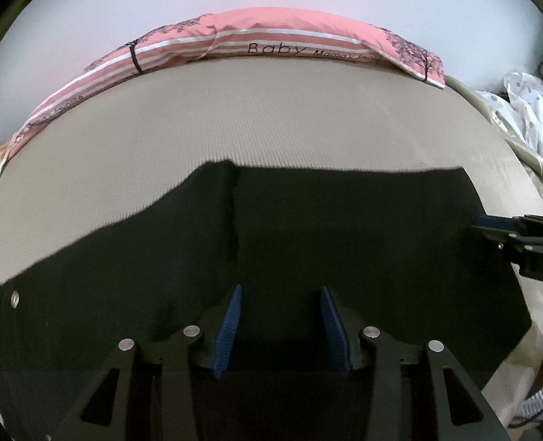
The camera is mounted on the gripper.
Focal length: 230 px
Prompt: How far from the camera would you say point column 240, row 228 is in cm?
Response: approximately 13.8 cm

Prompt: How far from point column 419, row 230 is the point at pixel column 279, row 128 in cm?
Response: approximately 15.5 cm

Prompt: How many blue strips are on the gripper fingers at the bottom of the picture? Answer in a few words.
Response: two blue strips

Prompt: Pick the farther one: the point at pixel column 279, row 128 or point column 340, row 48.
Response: point column 340, row 48

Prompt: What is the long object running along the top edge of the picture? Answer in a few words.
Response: a rolled pink patterned cloth

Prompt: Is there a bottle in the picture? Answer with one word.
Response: No

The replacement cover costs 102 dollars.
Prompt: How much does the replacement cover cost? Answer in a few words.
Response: 102 dollars

